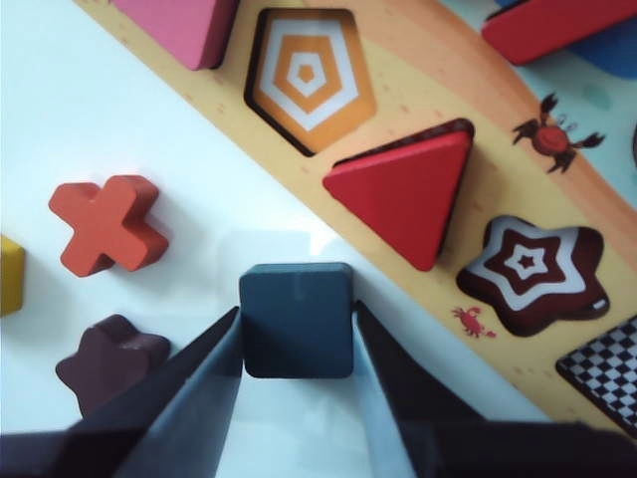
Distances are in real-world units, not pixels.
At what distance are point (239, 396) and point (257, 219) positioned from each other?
6.1cm

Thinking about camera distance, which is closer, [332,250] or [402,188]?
[402,188]

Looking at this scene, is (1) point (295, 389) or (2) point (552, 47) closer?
(2) point (552, 47)

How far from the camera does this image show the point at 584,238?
0.369 ft

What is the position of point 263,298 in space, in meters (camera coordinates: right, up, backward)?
(-0.017, -0.017, -0.123)

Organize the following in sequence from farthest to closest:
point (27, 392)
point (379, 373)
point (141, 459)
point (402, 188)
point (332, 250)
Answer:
point (27, 392) → point (332, 250) → point (402, 188) → point (379, 373) → point (141, 459)

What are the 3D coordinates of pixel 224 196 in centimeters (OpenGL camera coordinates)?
(-3.0, 1.2, -13.8)

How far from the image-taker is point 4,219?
155mm

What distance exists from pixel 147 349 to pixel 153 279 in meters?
0.022

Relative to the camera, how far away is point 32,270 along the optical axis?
0.518ft

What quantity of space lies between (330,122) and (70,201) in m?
0.082

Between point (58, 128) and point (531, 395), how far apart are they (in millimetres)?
163

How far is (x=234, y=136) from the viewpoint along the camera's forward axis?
0.427 feet

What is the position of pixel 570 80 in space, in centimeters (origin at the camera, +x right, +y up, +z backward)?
(5.2, 3.3, -9.6)

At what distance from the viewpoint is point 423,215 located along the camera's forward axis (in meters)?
0.113

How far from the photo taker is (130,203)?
0.133 m

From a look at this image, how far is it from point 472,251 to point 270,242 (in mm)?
59

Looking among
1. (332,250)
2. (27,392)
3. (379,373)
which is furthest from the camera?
(27,392)

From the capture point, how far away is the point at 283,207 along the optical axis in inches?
5.32

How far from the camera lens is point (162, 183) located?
141 mm

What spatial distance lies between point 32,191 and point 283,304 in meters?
0.095

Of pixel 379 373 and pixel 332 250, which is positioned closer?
pixel 379 373

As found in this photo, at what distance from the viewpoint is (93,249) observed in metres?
0.139
